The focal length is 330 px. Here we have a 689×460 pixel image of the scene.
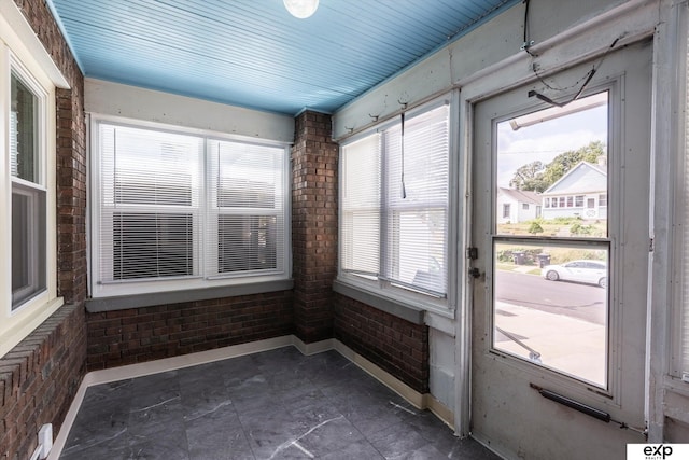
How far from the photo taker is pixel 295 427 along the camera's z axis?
2477mm

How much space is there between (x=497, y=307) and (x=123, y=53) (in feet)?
11.2

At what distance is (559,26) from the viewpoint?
1.79 m

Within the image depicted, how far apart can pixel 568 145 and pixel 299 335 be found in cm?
329

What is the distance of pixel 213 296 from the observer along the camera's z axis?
3.61 meters

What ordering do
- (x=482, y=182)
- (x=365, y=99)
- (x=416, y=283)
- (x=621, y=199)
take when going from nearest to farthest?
(x=621, y=199) → (x=482, y=182) → (x=416, y=283) → (x=365, y=99)

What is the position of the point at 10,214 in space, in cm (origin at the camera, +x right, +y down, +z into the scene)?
(-180, -8, 176)

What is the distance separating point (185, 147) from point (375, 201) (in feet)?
6.95

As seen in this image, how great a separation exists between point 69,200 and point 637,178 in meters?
3.73

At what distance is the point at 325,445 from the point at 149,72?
3392mm

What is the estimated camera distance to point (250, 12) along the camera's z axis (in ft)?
6.79

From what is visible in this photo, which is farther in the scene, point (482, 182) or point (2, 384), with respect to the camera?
point (482, 182)

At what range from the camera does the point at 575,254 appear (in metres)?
1.81

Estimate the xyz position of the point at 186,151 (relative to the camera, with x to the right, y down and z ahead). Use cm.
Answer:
(-170, -85, 352)

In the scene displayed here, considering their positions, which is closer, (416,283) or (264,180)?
(416,283)

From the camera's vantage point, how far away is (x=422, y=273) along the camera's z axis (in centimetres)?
277

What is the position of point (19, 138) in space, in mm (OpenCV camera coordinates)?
(-1977, -557, 1990)

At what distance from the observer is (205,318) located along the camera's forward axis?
3605 millimetres

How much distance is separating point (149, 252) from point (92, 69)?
173 cm

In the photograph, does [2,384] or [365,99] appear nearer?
[2,384]

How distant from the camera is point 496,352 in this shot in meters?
2.21

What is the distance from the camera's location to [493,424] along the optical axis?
2230mm

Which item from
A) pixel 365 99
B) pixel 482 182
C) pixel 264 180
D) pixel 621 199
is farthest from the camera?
pixel 264 180
